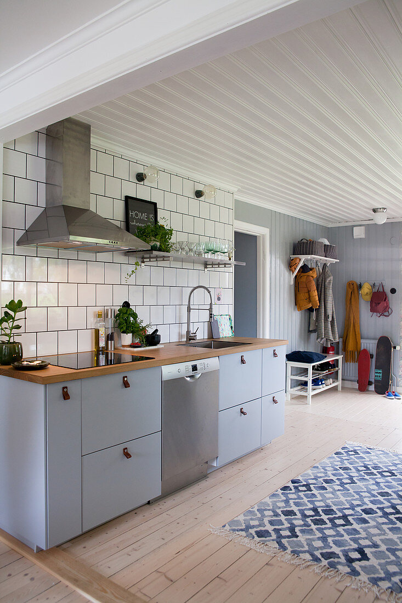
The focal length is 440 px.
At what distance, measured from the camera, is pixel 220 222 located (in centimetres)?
436

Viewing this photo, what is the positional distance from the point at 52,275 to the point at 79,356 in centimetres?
54

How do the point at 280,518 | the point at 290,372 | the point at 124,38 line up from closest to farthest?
the point at 124,38 → the point at 280,518 → the point at 290,372

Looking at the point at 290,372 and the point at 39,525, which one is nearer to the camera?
the point at 39,525

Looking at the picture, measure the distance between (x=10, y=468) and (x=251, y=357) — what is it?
1.93m

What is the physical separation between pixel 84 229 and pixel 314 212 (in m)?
4.23

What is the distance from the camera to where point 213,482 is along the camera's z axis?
10.3 ft

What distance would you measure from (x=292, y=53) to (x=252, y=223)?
3.05 m

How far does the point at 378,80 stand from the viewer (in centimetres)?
245

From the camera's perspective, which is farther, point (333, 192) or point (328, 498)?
point (333, 192)

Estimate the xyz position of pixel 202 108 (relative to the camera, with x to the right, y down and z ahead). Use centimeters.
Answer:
(1, -120, 275)

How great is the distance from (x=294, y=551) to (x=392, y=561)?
0.48 m

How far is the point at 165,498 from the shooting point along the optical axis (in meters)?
2.88

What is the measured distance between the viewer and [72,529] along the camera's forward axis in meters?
2.25

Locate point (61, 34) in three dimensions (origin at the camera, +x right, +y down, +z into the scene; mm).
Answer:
(-603, -1158, 1913)

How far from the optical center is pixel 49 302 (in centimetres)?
282

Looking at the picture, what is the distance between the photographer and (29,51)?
2049 millimetres

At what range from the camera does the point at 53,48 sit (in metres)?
2.01

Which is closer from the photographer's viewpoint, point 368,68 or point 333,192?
point 368,68

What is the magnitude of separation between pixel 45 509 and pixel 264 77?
2.48 metres

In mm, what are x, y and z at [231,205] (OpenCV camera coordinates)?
(315, -988, 4535)

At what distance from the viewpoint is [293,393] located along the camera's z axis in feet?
19.0

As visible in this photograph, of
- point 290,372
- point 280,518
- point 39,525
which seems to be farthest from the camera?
point 290,372
